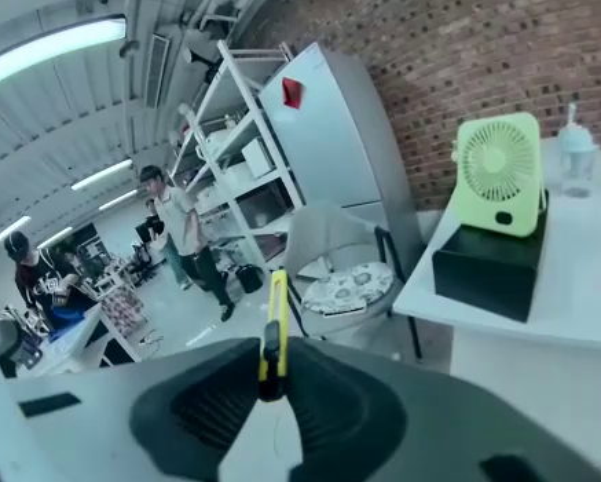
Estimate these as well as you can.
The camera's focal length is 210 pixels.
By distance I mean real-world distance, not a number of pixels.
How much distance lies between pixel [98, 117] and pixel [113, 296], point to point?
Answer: About 8.3ft
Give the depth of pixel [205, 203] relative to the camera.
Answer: About 8.7ft
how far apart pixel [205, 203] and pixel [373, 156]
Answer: About 7.7ft
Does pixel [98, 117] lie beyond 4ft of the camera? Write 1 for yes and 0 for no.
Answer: 1
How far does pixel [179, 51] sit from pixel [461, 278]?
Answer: About 9.1ft
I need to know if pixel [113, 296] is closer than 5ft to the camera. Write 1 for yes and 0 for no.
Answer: 0
